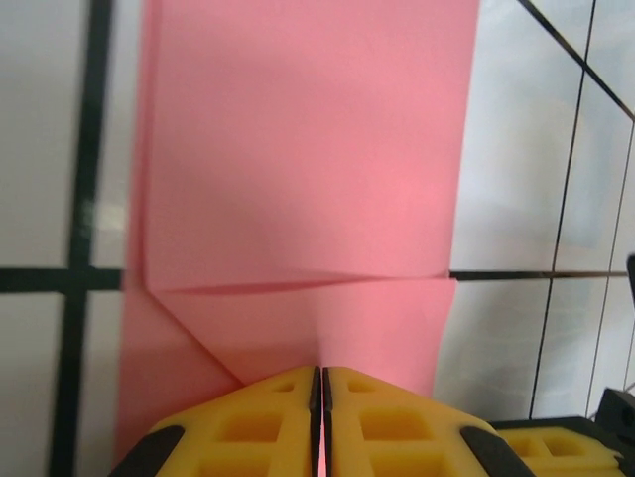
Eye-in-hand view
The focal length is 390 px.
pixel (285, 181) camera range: 8.4 cm
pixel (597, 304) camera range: 24.5 cm
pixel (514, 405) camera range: 18.0 cm
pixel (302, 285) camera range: 9.1 cm
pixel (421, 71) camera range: 10.8 cm
